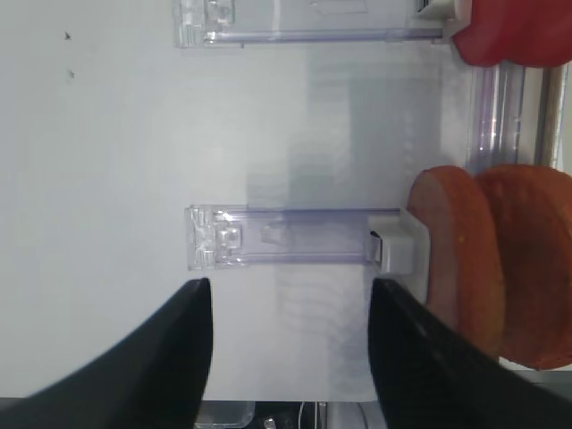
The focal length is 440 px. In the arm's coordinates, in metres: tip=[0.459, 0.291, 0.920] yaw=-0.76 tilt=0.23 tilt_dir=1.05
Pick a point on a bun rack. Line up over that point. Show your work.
Bun rack: pixel (286, 236)
Spot straight below the gripper: (299, 205)
Gap right in the image ≈ -0.007 m
Gap up in the image ≈ -0.019 m
Image right, in the arm's axes = (cos(yaw), sin(yaw)) = (cos(-0.76), sin(-0.76)) = (0.725, -0.689)
Image up, in the arm's axes = (-sin(yaw), cos(yaw)) = (0.689, 0.725)
Move = gap right × image right + gap up × image up = -0.007 × (0.725, -0.689) + (-0.019) × (0.689, 0.725) = (-0.018, -0.009) m
New position = tip + move = (0.459, 0.291) + (-0.018, -0.009) = (0.441, 0.282) m
Distance to move = √((-0.018)² + (-0.009)²) = 0.02012 m
Lined up to begin with (within 0.02 m)? 0.02012 ≥ 0.02, so no
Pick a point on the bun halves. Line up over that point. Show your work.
Bun halves: pixel (486, 267)
Spot straight below the gripper: (299, 205)
Gap right in the image ≈ 0.072 m
Gap up in the image ≈ -0.006 m
Image right, in the arm's axes = (cos(yaw), sin(yaw)) = (cos(-0.76), sin(-0.76)) = (0.725, -0.689)
Image up, in the arm's axes = (-sin(yaw), cos(yaw)) = (0.689, 0.725)
Move = gap right × image right + gap up × image up = 0.072 × (0.725, -0.689) + (-0.006) × (0.689, 0.725) = (0.048, -0.054) m
New position = tip + move = (0.459, 0.291) + (0.048, -0.054) = (0.507, 0.237) m
Distance to move = √(0.048² + (-0.054)²) = 0.072 m
Lined up to begin with (within 0.02 m)? 0.072 ≥ 0.02, so no
